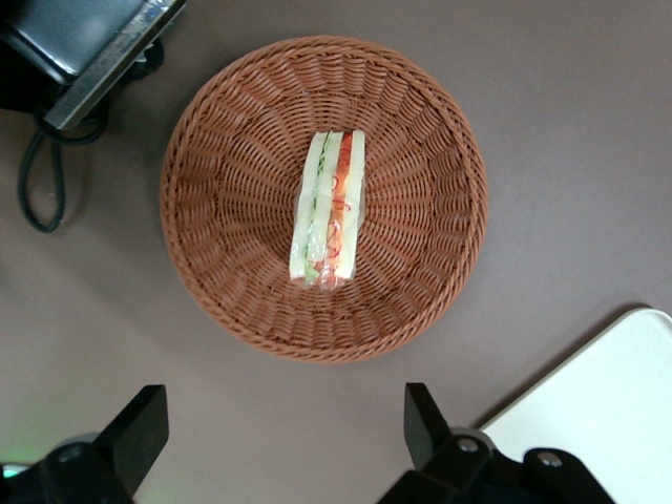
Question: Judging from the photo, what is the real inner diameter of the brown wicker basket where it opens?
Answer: 0.274 meters

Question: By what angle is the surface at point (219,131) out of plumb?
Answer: 31 degrees

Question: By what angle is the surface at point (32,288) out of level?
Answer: 0 degrees

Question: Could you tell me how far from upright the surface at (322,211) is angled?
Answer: 43 degrees

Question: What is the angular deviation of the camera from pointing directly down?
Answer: 13 degrees

